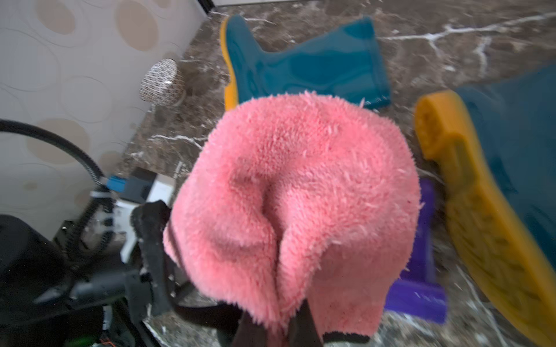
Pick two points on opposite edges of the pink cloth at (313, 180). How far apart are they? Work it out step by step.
True size ≈ 8.3 cm
Edge pixels: (252, 317), (349, 102)
Size in the image = sqrt((349 - 252)^2 + (317 - 102)^2) = 236 px
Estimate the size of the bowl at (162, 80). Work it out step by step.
True size ≈ 11.7 cm
Edge pixels: (160, 106), (167, 58)
Size in the image = sqrt((167 - 160)^2 + (106 - 58)^2) = 49 px
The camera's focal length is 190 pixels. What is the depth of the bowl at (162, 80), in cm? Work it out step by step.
Distance from the camera = focal length * true size / size in the image = 190 * 11.7 / 49 = 45.4 cm
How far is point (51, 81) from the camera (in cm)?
42.6
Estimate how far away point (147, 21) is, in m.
0.539
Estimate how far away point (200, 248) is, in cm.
7.2
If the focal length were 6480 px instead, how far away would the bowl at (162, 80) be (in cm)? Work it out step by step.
Distance from the camera = focal length * true size / size in the image = 6480 * 11.7 / 49 = 1547.3 cm
